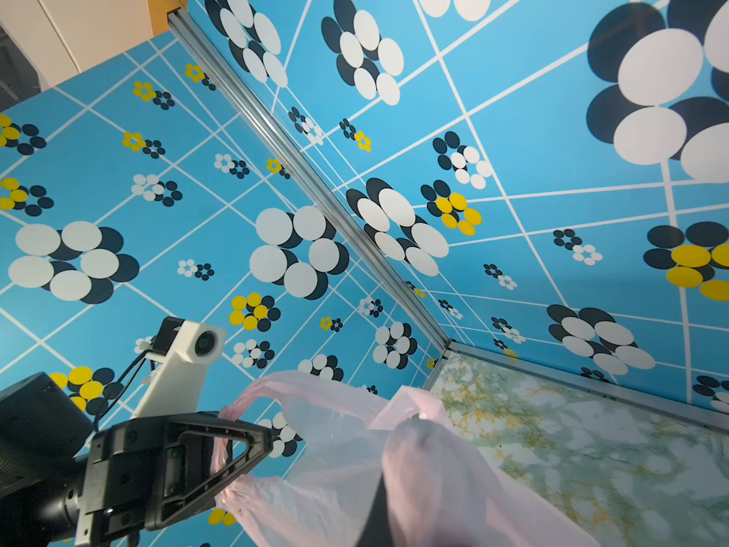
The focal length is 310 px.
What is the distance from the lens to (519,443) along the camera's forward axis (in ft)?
1.860

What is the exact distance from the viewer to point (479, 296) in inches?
25.72

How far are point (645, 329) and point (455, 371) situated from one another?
468 mm

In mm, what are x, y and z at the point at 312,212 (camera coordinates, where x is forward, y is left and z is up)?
(762, 118, 140)

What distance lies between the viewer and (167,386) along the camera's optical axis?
0.280m

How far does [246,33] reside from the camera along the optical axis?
0.551m

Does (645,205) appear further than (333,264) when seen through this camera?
No

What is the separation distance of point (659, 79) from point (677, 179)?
96 millimetres

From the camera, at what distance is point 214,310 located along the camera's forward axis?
67.1 centimetres

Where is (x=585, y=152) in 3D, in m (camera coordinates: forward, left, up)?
(0.301, -0.242, 0.125)

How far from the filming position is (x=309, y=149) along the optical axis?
2.237 ft

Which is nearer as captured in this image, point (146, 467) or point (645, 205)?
point (146, 467)

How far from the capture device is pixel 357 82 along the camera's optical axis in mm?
461

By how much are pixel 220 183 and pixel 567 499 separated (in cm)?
83.3

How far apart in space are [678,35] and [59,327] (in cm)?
85.4

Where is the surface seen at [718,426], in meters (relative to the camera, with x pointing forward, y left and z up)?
(0.383, -0.521, -0.214)

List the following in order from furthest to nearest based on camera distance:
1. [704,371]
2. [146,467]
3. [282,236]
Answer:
[282,236] > [704,371] > [146,467]

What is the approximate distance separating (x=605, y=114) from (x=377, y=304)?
2.153ft

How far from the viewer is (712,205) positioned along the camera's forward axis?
25.0 centimetres

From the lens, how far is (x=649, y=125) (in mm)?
246

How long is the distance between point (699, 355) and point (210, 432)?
595 millimetres

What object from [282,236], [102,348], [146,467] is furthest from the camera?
[282,236]
